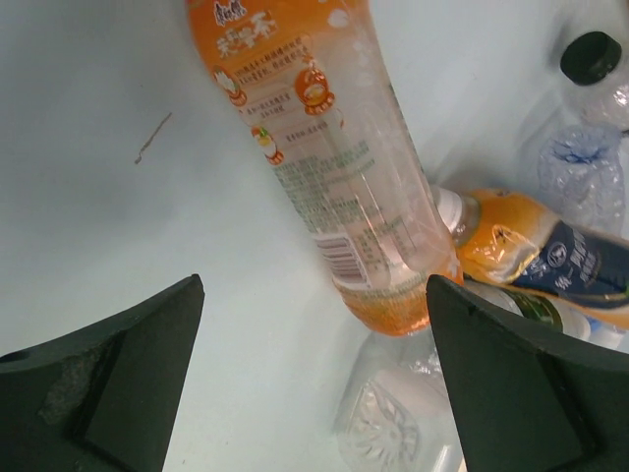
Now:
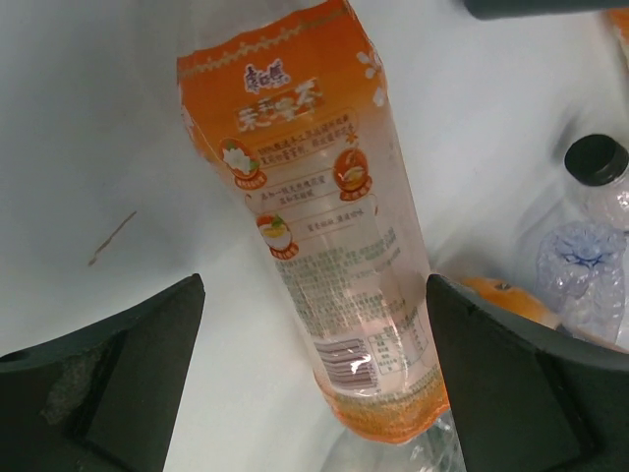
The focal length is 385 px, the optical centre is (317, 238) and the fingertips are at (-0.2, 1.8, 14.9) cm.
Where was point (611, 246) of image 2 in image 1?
[608, 141]
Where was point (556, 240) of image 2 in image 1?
[555, 144]
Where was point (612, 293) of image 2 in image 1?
[612, 191]
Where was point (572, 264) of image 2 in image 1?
[571, 163]
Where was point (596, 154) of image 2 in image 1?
[589, 52]
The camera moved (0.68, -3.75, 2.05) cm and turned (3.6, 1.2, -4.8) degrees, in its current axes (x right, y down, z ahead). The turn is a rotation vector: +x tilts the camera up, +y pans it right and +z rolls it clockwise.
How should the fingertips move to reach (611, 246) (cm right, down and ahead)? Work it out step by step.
Same point in image 1: (608, 141)
Lens distortion: small
Corrected for the turn = (608, 141) rotated by (-3.6, -1.2, 4.8) degrees = (598, 191)
Disparity in y = 191 − 246 = -55 px
Pixels from centre = 191 − 238 = -47 px
Depth = (focal length × move down − pixels from centre × move ahead) / disparity = (385 × (-3.75) − (-47) × 2.05) / (-55) = (-1443.75 − (-96.35)) / (-55) = -1347.4 / (-55) = 24.5 cm
Right of the camera ≈ 19.0 cm
Down from the camera ≈ 0.5 cm
From the fingertips = (right, down, depth) − fingertips = (19.0, 0.5, 24.5) − (-0.2, 1.8, 14.9) = (19.2, -1.3, 9.6) cm
Between the fingers? no
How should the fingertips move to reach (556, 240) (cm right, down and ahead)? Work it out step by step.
Same point in image 1: (555, 144)
Lens distortion: small
Corrected for the turn = (555, 144) rotated by (-3.6, -1.2, 4.8) degrees = (547, 190)
Disparity in y = 190 − 240 = -50 px
Pixels from centre = 190 − 238 = -48 px
Depth = (focal length × move down − pixels from centre × move ahead) / disparity = (385 × (-3.75) − (-48) × 2.05) / (-50) = (-1443.75 − (-98.4)) / (-50) = -1345.35 / (-50) = 26.9 cm
Right of the camera ≈ 16.9 cm
Down from the camera ≈ 0.1 cm
From the fingertips = (right, down, depth) − fingertips = (16.9, 0.1, 26.9) − (-0.2, 1.8, 14.9) = (17.1, -1.7, 12.0) cm
Between the fingers? no
